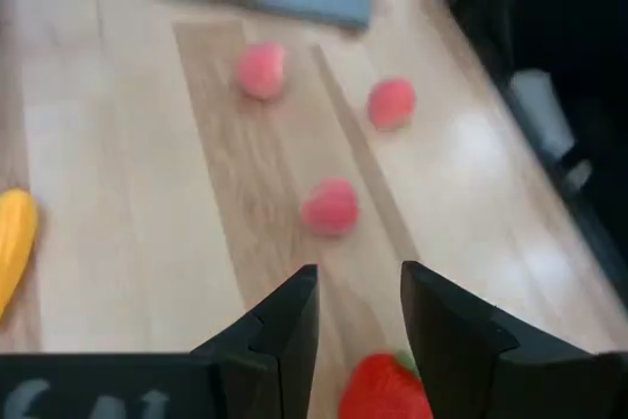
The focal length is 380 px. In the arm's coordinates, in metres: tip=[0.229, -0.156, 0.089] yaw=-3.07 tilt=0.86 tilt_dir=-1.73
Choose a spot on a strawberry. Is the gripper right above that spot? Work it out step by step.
Strawberry: pixel (386, 390)
Where the gripper would land: (296, 335)
Gap right in the picture ≈ 0.038 m
Gap up in the picture ≈ -0.026 m
Picture right, in the arm's axes = (cos(yaw), sin(yaw)) = (cos(-3.07), sin(-3.07)) = (-0.997, -0.072)
Picture up, in the arm's axes = (-sin(yaw), cos(yaw)) = (0.072, -0.997)
Move = gap right · picture right + gap up · picture up = 0.038 · (-0.997, -0.072) + (-0.026) · (0.072, -0.997) = (-0.040, 0.023) m
Goal = tip + move = (0.229, -0.156) + (-0.040, 0.023) = (0.189, -0.133) m
Length of the move = √((-0.040)² + 0.023²) = 0.046 m
Lined up (within 0.02 m)? 0.046 ≥ 0.02, so no
